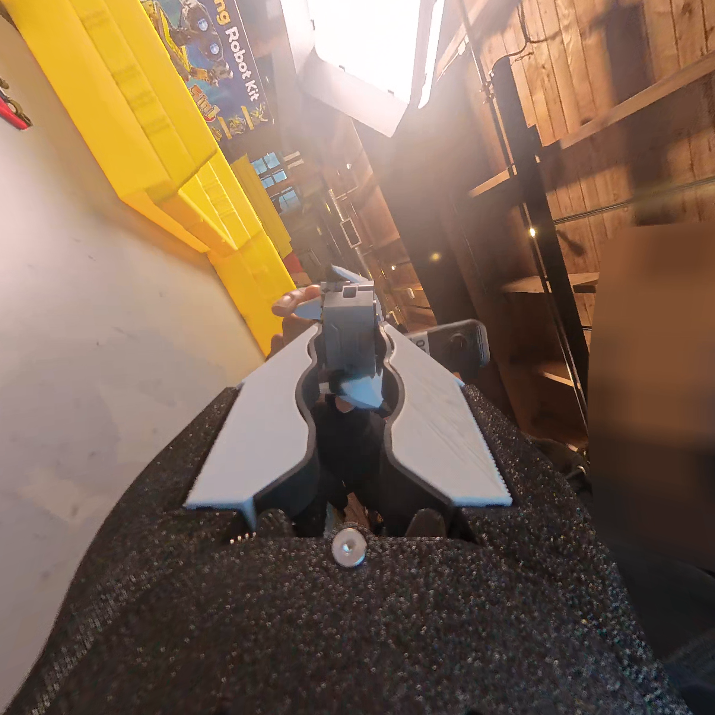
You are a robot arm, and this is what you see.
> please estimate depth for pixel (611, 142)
About 2.292 m
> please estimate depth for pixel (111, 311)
About 0.182 m
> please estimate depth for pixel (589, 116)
About 2.366 m
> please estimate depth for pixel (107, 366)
About 0.155 m
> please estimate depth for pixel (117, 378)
About 0.157 m
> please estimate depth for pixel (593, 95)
About 2.276 m
